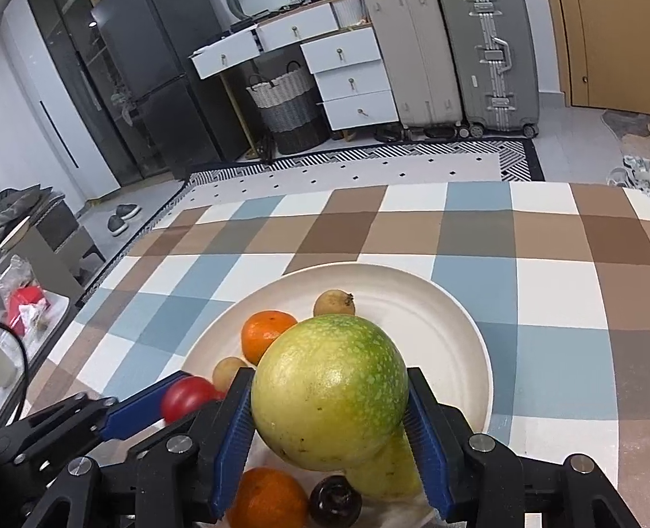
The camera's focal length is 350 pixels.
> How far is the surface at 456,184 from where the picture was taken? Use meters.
The surface at 456,184 is at a depth of 0.326 m.
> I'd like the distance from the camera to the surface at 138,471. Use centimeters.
In this image, the depth of the surface at 138,471 is roughly 5.9 cm.
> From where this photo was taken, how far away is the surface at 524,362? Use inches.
The range from the camera to the surface at 524,362 is 6.6 in.
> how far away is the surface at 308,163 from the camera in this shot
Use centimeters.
The camera is separated from the surface at 308,163 by 163.1 cm.
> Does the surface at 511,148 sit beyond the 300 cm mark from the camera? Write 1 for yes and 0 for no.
0
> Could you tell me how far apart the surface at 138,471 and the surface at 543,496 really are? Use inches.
Between the surface at 138,471 and the surface at 543,496, the distance is 3.6 in.
